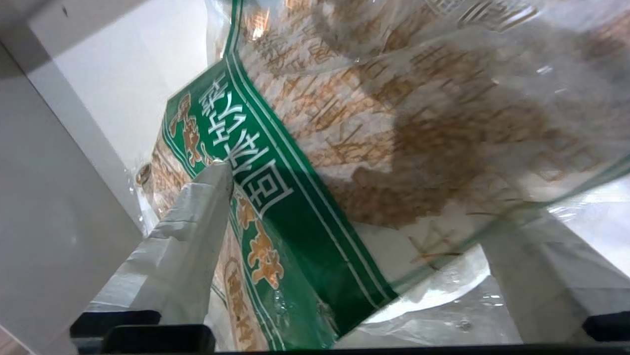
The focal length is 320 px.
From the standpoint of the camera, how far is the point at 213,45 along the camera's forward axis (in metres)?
0.225

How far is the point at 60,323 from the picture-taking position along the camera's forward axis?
32.4cm

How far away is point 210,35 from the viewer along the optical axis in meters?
0.222

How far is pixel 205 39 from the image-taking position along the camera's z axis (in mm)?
227

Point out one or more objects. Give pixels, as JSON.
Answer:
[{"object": "crinkly bag", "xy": [306, 162]}]

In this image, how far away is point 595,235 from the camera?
0.184 metres

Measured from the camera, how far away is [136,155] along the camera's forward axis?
12.79 inches
